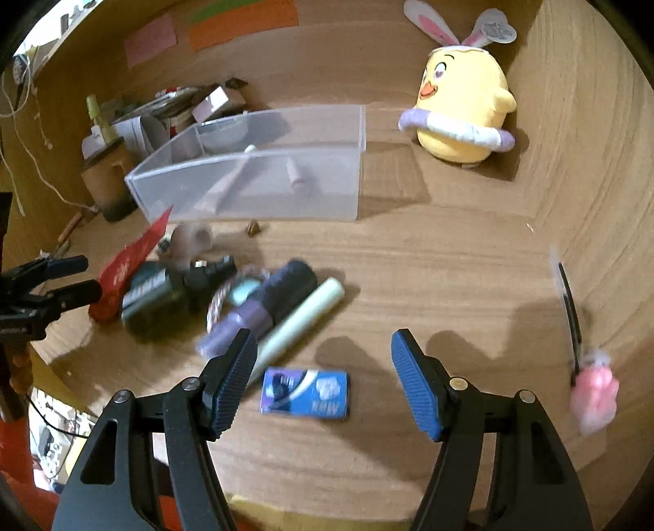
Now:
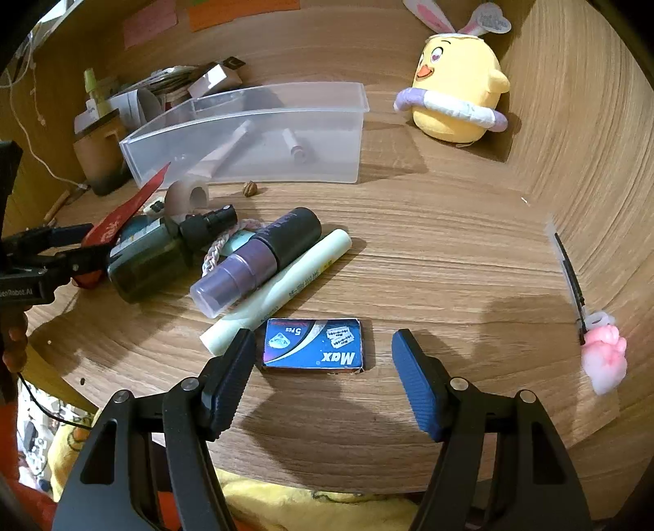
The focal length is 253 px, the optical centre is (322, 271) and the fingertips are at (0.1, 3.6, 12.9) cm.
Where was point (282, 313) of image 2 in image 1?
[278, 363]
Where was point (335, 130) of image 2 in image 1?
[335, 162]
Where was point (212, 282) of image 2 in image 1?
[214, 339]
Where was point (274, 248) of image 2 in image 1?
[269, 308]
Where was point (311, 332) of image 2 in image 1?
[303, 382]
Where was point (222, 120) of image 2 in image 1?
[222, 160]
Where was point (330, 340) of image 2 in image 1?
[319, 391]
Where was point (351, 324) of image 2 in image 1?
[339, 377]
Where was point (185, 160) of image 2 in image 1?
[190, 190]
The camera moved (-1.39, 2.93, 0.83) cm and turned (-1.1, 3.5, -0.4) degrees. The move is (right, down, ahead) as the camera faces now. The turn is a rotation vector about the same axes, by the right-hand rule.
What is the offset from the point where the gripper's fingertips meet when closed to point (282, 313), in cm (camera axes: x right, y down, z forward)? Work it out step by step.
In image 1: (278, 363)
Lens distortion: too large to triangulate
Estimated depth ≈ 13.9 cm
Right of the camera = (x - centre x) × depth / focal length = (282 - 322) × 13.9 / 253 = -2.2 cm
Down from the camera = (y - centre y) × depth / focal length = (313 - 271) × 13.9 / 253 = 2.3 cm
From the fingertips = (right, down, depth) - fingertips = (-2.2, 2.3, 13.9) - (0.1, 3.6, 12.9) = (-2.3, -1.3, 1.0) cm
Between the fingers? maybe
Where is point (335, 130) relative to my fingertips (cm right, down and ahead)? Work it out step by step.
In image 1: (335, 162)
Lens distortion: too large to triangulate
Estimated depth ≈ 18.2 cm
Right of the camera ≈ 1.0 cm
Down from the camera ≈ -11.4 cm
From the fingertips = (right, down, depth) - fingertips = (1.0, -11.4, 18.2) - (0.1, 3.6, 12.9) = (0.9, -15.0, 5.3) cm
Between the fingers? no
